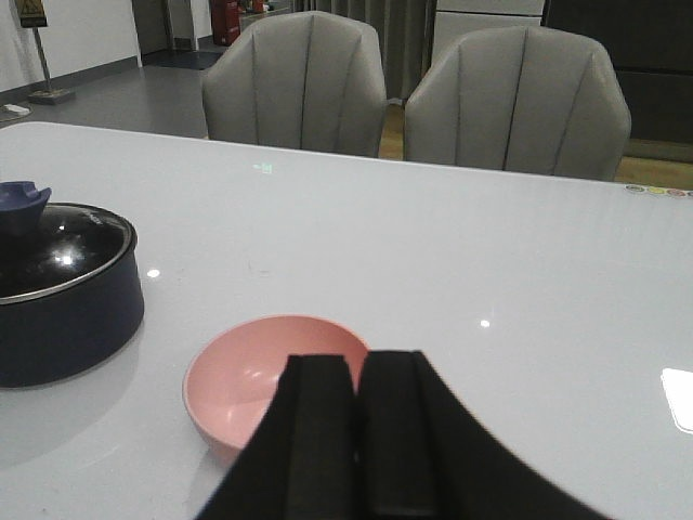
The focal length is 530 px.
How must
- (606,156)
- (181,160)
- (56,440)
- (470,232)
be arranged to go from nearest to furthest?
(56,440)
(470,232)
(181,160)
(606,156)

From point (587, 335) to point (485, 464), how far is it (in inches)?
19.00

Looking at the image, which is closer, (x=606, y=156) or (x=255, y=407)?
(x=255, y=407)

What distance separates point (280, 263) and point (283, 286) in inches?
1.83

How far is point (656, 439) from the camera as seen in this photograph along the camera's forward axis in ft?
1.317

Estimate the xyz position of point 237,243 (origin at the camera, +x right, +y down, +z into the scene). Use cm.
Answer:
(-12.9, -0.5, 65.1)

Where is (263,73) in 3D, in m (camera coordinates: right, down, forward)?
(-0.207, -0.452, 1.389)

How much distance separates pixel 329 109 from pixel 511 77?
447 mm

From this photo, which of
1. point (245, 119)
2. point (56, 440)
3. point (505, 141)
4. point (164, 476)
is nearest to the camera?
point (164, 476)

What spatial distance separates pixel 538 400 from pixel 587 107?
2.974 ft

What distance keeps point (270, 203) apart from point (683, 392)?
1.728 ft

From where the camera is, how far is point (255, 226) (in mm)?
690

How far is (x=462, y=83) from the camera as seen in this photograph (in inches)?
48.86

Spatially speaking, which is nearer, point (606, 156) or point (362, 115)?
point (606, 156)

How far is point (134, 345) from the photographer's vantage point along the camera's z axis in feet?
1.584

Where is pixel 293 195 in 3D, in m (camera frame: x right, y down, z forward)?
(-0.072, -0.076, 0.777)

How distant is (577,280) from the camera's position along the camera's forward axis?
0.590 m

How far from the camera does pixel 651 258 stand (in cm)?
63.5

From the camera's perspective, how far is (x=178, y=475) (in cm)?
36.7

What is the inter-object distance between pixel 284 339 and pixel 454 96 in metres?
0.964

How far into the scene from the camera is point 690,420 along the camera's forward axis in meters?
0.417

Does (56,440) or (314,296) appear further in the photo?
(314,296)

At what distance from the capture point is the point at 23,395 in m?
0.428
